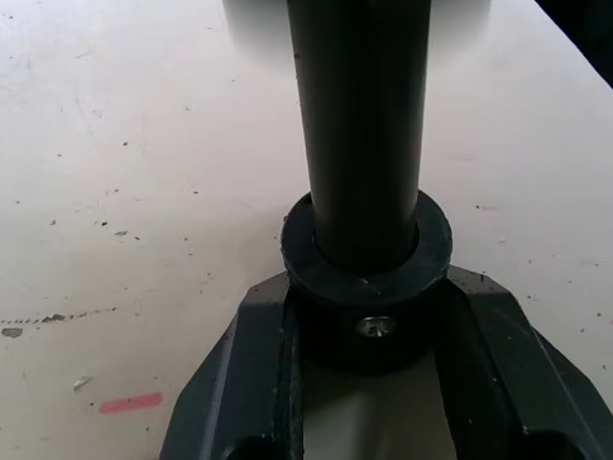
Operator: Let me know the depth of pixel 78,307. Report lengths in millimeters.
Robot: It's 104 mm away.
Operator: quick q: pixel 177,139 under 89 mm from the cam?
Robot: no
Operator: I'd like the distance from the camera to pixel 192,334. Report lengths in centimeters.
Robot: The camera is 10.0 cm from pixel 192,334.
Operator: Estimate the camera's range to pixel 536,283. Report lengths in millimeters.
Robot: It's about 106 mm away.
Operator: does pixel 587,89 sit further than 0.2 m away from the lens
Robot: no
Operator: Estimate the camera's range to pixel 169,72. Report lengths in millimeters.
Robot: It's 152 mm away.
